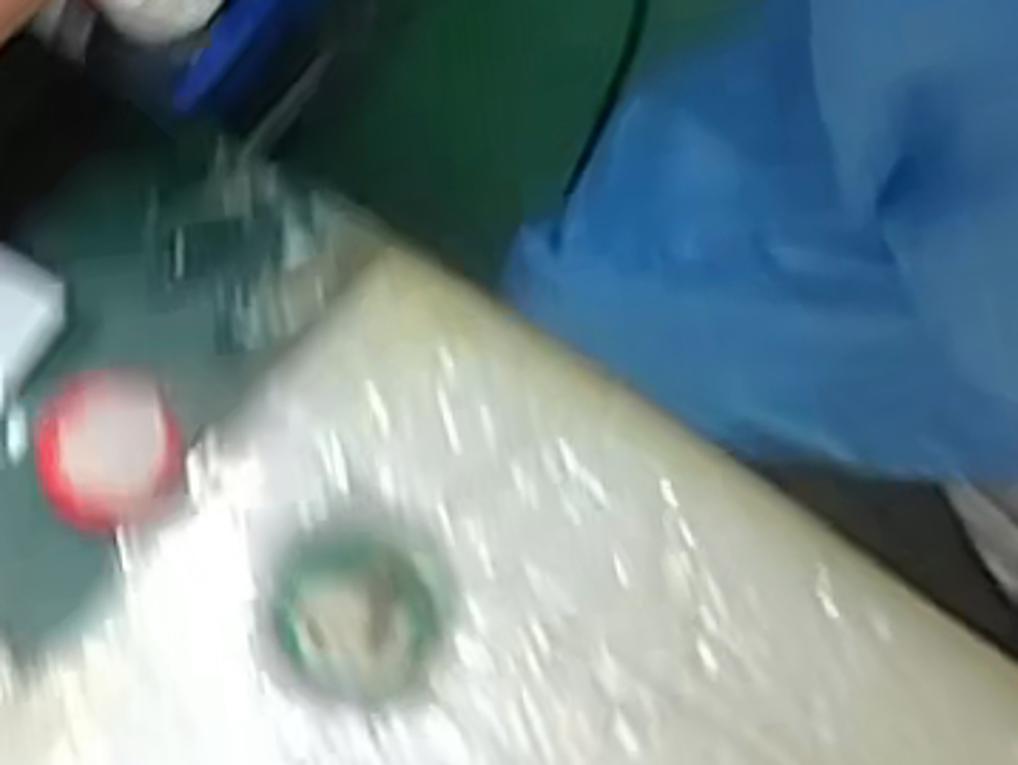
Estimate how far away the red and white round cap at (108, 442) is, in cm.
45.5
